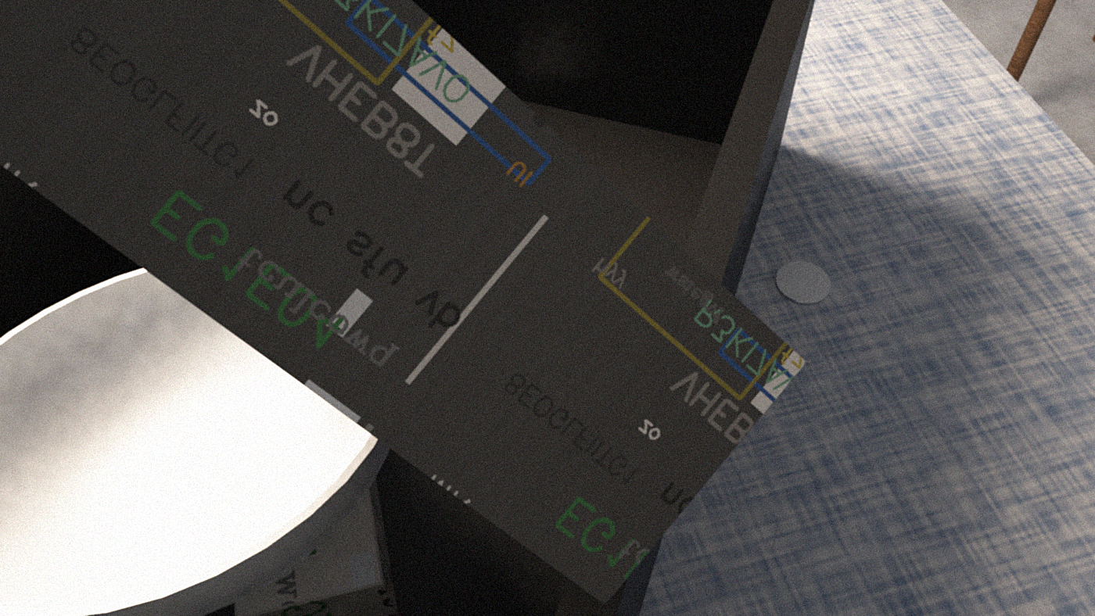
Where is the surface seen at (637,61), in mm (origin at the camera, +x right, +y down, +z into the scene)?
(45, -124, 472)

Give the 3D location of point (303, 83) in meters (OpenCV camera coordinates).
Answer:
(-0.037, -0.034, 0.143)

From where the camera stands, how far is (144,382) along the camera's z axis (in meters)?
0.35

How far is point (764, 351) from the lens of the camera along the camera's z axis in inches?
6.68

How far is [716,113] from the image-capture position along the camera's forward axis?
480 mm

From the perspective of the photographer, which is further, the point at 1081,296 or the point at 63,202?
the point at 1081,296

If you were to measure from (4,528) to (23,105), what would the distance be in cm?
21.8

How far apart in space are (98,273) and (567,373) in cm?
35.6

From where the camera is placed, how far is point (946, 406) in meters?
0.40

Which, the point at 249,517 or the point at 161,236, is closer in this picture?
the point at 161,236

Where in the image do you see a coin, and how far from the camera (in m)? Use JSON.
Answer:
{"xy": [802, 283], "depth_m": 0.437}

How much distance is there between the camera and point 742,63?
451mm

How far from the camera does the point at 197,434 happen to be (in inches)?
13.48

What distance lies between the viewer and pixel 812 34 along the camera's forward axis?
1.825 ft

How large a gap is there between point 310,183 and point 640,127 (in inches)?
14.80

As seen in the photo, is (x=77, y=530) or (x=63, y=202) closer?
(x=63, y=202)

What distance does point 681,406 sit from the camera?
0.551 ft

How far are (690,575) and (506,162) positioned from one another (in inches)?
9.60
